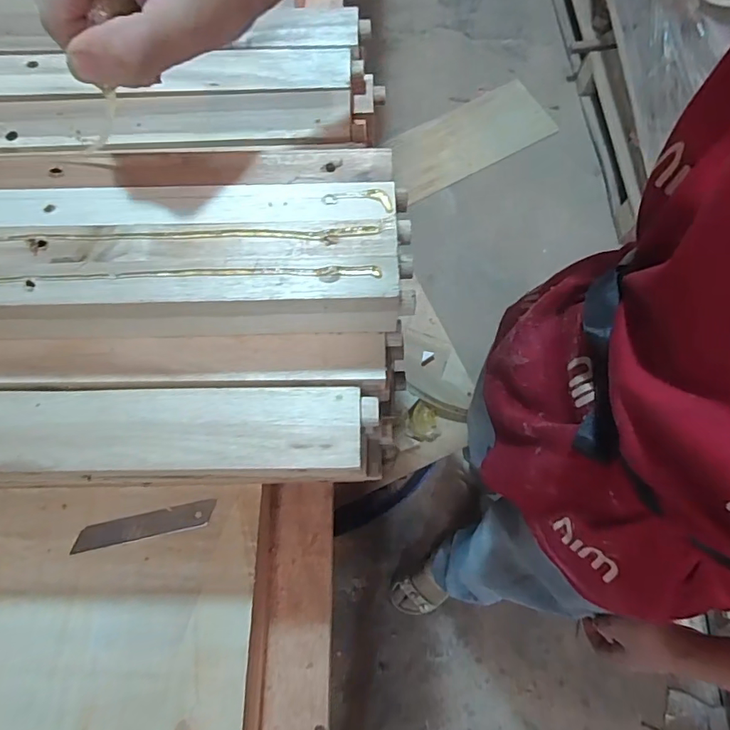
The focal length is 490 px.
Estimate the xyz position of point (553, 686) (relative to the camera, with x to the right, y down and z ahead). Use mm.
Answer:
(420, 717, 1086)

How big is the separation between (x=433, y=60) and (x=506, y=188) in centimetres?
52.6

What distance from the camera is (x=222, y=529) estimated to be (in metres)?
0.35

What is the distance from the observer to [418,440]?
76.6cm

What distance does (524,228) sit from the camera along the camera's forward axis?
1.46 metres

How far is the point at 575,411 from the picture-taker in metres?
0.38

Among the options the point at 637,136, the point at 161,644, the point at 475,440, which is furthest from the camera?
the point at 637,136

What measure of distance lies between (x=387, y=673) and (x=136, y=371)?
109.4 cm

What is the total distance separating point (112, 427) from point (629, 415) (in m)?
0.28

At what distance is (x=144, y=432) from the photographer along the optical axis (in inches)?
9.26

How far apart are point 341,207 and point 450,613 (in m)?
1.14

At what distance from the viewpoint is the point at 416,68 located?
161.7cm

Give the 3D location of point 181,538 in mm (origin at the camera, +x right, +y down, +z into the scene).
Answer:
(-133, 126, 354)

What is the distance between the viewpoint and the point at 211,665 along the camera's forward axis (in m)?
0.33

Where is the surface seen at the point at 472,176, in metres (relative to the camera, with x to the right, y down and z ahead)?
(0.335, -0.585, 1.516)

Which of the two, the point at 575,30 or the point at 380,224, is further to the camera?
the point at 575,30

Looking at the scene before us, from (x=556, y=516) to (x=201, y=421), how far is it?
0.33 m

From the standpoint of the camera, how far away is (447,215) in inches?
58.44

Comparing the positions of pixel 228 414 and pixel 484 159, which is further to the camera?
pixel 484 159

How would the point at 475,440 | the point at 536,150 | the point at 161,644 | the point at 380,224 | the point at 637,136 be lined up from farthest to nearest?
the point at 536,150
the point at 637,136
the point at 475,440
the point at 161,644
the point at 380,224

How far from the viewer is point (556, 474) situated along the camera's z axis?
403 mm

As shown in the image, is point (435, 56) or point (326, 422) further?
point (435, 56)

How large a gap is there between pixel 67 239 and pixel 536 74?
1.91 meters
